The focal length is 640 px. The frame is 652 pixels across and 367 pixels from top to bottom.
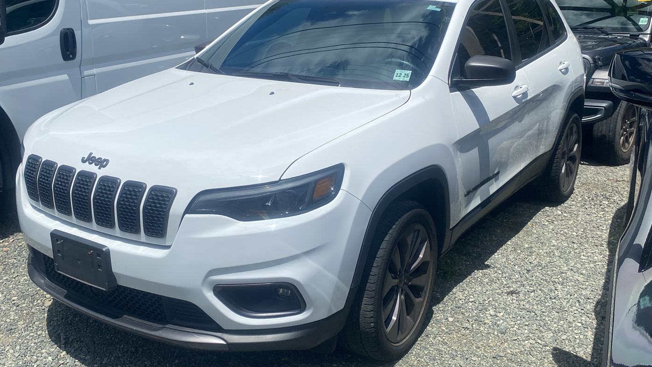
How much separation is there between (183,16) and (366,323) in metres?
3.36

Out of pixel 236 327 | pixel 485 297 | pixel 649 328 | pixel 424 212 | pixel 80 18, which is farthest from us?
pixel 80 18

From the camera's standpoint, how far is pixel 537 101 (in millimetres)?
4156

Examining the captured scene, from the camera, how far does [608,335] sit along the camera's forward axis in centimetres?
198

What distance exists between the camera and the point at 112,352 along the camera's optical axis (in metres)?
3.06

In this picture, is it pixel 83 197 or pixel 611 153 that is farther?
pixel 611 153

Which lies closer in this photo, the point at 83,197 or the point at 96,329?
the point at 83,197

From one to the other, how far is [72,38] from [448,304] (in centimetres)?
304

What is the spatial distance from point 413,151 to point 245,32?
5.50 feet

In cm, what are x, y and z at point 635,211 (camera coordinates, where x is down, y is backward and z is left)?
(11, -258, -123)

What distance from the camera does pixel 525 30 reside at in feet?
14.2

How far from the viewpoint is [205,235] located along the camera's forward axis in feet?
7.67

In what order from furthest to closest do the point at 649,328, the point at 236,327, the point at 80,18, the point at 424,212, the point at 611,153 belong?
the point at 611,153, the point at 80,18, the point at 424,212, the point at 236,327, the point at 649,328

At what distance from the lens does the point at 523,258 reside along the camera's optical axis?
4.19 m

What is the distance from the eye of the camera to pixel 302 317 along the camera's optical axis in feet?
7.96

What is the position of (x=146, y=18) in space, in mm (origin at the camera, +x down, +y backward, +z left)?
(-1246, -4808, 1357)

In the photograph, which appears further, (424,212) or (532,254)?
(532,254)

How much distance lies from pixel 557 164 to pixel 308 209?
118 inches

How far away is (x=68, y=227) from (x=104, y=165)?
34 centimetres

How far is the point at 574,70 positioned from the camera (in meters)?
4.83

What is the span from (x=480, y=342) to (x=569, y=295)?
82 cm

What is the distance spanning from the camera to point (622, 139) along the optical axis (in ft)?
20.7

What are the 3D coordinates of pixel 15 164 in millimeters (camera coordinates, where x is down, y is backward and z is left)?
(-124, -4164, 2045)
